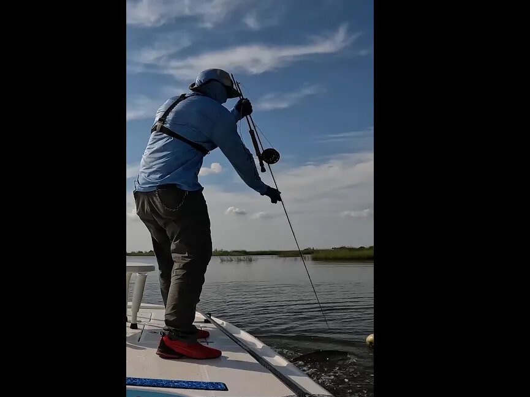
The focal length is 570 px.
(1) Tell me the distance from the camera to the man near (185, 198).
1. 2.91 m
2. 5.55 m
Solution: 1. 2.91 m
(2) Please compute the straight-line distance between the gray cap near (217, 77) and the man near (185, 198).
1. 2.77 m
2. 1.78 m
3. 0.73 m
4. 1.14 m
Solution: 3. 0.73 m
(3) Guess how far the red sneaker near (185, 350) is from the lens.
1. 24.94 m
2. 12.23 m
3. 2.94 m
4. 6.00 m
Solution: 3. 2.94 m
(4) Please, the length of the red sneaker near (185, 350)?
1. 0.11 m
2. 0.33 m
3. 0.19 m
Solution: 2. 0.33 m
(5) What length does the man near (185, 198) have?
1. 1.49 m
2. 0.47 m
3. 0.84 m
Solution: 1. 1.49 m
